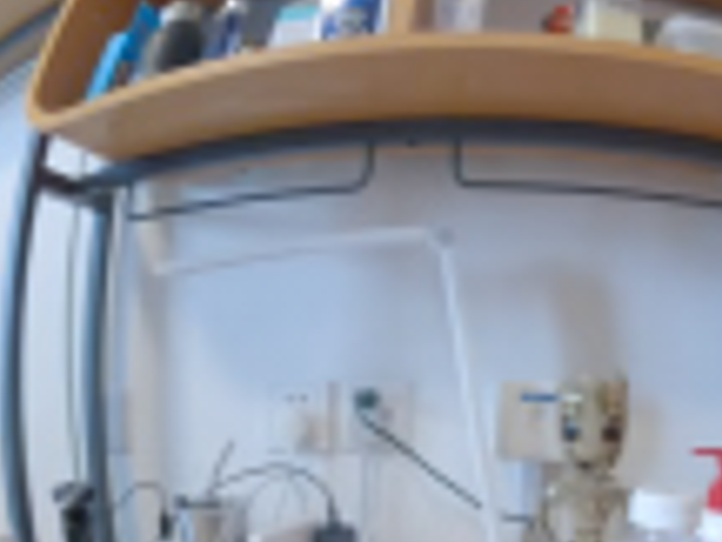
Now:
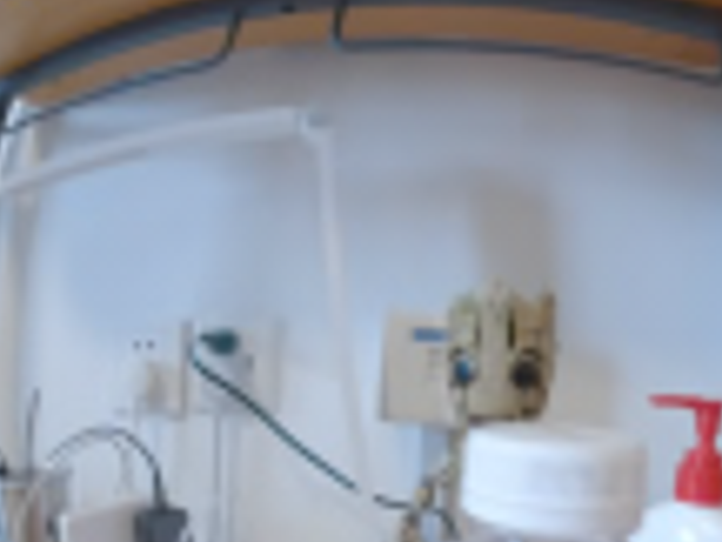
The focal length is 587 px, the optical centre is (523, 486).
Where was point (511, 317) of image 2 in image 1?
[603, 396]
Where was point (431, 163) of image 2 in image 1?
[520, 262]
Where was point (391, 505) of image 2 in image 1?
[510, 518]
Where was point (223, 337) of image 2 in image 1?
[367, 395]
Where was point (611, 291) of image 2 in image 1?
[654, 356]
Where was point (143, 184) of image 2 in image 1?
[279, 265]
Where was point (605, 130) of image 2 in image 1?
[646, 231]
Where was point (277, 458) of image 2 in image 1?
[412, 485]
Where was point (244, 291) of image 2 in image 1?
[380, 359]
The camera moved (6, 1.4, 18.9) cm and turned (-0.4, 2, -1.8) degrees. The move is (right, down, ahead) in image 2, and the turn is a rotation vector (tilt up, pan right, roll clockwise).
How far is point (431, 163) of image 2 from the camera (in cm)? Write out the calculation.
In image 1: (520, 262)
Lens distortion: too large to triangulate
Depth by eye ~ 43.3 cm
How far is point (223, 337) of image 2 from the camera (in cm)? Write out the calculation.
In image 1: (367, 395)
Lens distortion: too large to triangulate
Depth by eye ~ 42.9 cm
